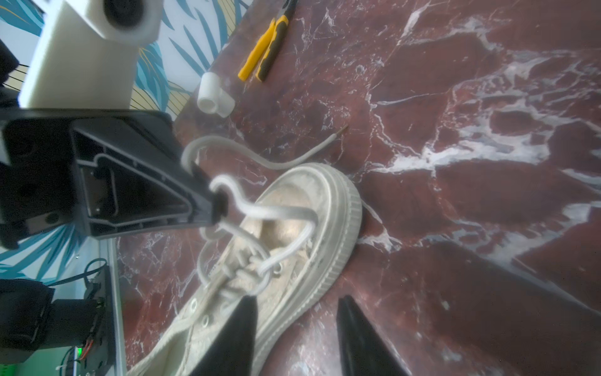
Set the gripper width for the white pipe fitting: how wide is it? In cm, please. Round it. Answer in a sentence.

It measures about 6 cm.

Kindly provide the distance between the shoe at 286,253 and the marble at 460,86. In cm, please. Round it. Tell me briefly.

Estimated: 20 cm.

What distance separates the white pipe fitting from the camera? In cm, please. Round it. Tell me briefly.

Looks like 35 cm.

Give me the range from the camera to the shoe at 286,253. In cm, please. Round it. Answer in a sentence.

I'd estimate 15 cm.

